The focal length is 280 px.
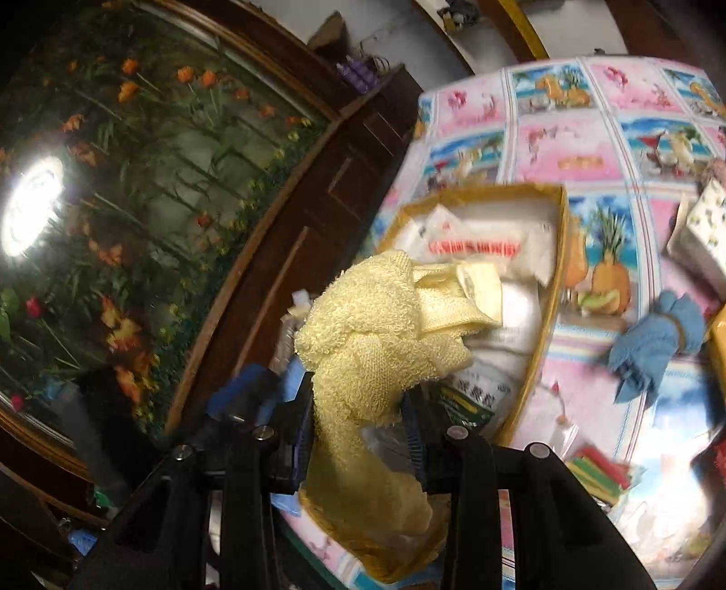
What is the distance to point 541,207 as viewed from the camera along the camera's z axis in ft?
0.567

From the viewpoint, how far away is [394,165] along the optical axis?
0.426 metres

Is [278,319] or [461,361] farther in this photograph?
[278,319]

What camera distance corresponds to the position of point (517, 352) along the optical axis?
0.547 ft

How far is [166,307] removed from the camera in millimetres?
805

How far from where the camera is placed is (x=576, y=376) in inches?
5.38

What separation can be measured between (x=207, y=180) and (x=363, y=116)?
76.2 cm

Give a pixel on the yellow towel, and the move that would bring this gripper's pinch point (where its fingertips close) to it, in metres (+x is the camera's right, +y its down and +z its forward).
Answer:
[377,336], offset (0.006, -0.025, -0.016)

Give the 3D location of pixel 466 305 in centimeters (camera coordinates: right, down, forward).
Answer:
(5.5, -0.1, 13.8)

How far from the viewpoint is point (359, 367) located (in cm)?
10.9

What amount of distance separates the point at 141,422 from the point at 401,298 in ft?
3.553

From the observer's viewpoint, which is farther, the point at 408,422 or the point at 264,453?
the point at 408,422

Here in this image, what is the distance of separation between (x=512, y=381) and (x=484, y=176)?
9.34 inches

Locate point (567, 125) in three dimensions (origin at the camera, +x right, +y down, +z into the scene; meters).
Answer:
(0.251, -0.219, 0.211)

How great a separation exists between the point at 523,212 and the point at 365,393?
0.617 ft

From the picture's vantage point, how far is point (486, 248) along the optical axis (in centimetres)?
19.9

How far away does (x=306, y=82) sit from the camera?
1.069 metres

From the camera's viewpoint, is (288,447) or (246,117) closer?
(288,447)
